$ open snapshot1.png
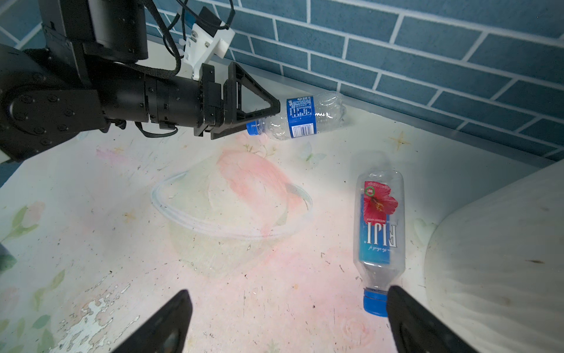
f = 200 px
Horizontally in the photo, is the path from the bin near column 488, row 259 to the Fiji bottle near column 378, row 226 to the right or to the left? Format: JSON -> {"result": "left"}
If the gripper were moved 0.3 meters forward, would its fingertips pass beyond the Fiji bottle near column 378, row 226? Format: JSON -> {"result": true}
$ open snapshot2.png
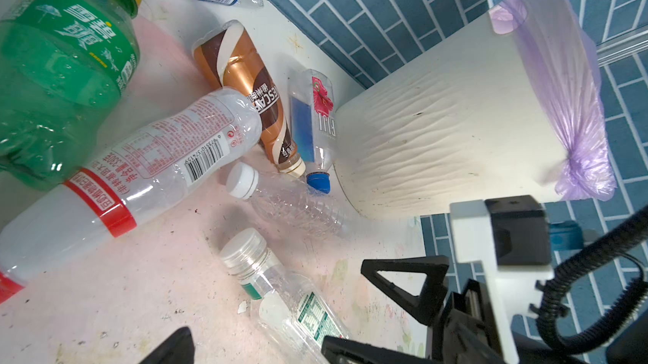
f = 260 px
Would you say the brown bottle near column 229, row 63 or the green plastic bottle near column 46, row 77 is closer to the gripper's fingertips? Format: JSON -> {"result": "green plastic bottle"}
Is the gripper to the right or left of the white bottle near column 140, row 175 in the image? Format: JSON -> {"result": "right"}
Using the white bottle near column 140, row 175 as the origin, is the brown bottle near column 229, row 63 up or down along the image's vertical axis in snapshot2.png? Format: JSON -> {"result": "up"}
